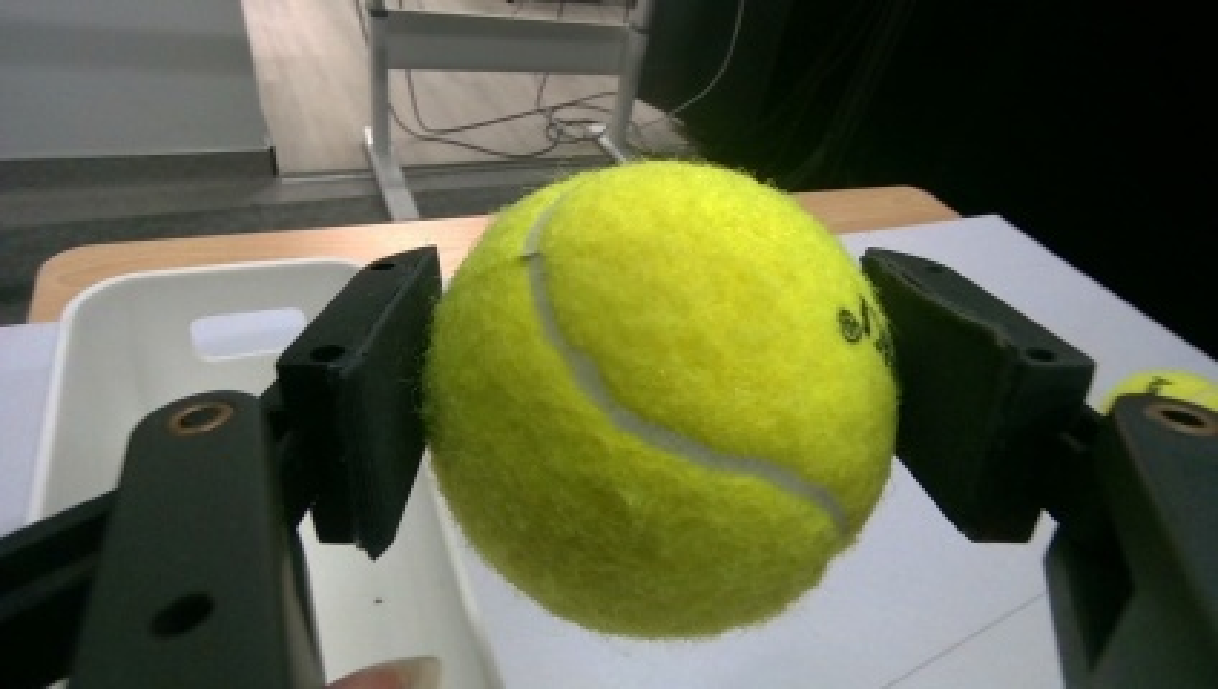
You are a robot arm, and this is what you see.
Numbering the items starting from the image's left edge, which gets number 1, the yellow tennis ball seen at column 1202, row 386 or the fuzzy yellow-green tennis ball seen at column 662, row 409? the fuzzy yellow-green tennis ball
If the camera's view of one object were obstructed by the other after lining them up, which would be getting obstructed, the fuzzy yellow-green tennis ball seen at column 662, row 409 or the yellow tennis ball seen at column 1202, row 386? the yellow tennis ball
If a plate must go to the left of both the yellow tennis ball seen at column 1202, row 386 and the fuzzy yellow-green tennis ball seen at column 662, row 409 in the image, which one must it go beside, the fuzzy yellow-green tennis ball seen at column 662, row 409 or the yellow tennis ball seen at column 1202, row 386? the fuzzy yellow-green tennis ball
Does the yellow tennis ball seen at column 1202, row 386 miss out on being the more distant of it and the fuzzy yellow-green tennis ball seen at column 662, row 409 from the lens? no
